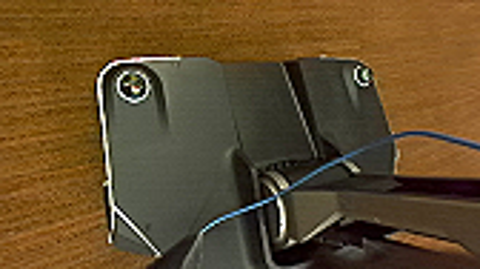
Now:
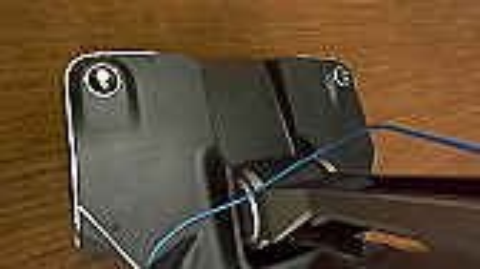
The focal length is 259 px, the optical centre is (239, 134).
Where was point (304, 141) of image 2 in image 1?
[325, 141]
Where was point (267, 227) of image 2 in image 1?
[293, 227]
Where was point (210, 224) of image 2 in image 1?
[237, 224]
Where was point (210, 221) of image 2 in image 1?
[237, 221]
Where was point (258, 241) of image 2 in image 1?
[284, 241]
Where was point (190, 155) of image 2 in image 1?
[216, 157]
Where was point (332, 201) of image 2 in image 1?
[365, 202]
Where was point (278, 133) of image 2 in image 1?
[299, 131]
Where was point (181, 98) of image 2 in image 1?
[206, 101]
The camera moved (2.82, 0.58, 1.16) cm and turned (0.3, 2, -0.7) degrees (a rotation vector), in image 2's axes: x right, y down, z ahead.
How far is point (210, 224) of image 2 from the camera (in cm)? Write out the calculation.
In image 1: (237, 224)
Lens distortion: small
With the camera's turn undone = (237, 224) rotated by (-0.3, -2, 0.7) degrees = (227, 226)
Shift in x = 227 - 210 = 17 px
Pixels from centre = 227 - 239 = -12 px
Depth = (focal length * move right - pixels from centre * move ahead) / shift = (259 * 2.82 - (-12) * 1.16) / 17 = (730.38 - (-13.92)) / 17 = 744.3 / 17 = 43.8 cm
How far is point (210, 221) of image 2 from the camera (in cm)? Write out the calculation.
In image 1: (237, 221)
Lens distortion: small
With the camera's turn undone = (237, 221) rotated by (-0.3, -2, 0.7) degrees = (227, 223)
Shift in x = 227 - 210 = 17 px
Pixels from centre = 227 - 239 = -12 px
Depth = (focal length * move right - pixels from centre * move ahead) / shift = (259 * 2.82 - (-12) * 1.16) / 17 = (730.38 - (-13.92)) / 17 = 744.3 / 17 = 43.8 cm
